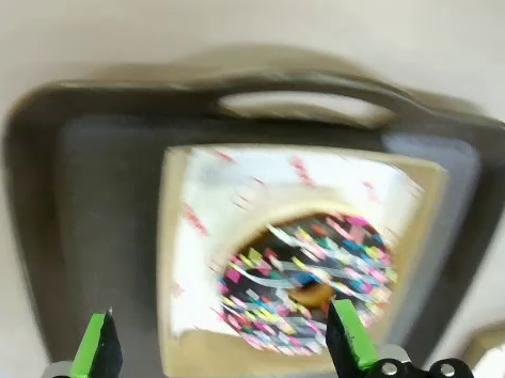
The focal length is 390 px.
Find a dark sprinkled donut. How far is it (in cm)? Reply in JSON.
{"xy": [306, 261], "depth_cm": 17.9}
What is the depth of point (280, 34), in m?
0.18
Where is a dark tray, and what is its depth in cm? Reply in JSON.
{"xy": [85, 143], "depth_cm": 19.0}
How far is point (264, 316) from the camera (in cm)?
19.3
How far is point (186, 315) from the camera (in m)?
0.22
